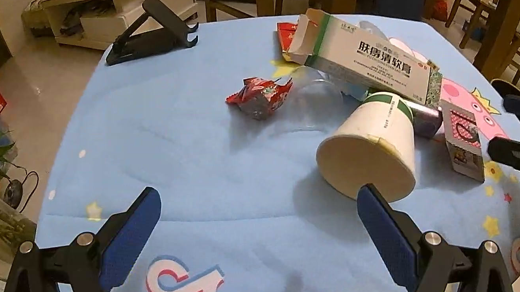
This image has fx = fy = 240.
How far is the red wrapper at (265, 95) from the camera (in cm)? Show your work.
Actual size ~ 4.0 cm
Edge pixels: (243, 82), (281, 104)
Size in the image = sqrt((281 - 243)**2 + (104 - 82)**2) = 44 px
Depth = focal length * actual size / size in the image = 240 * 4.0 / 44 = 21.8 cm
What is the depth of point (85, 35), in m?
1.191
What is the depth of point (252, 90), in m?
0.210
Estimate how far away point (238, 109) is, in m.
0.236
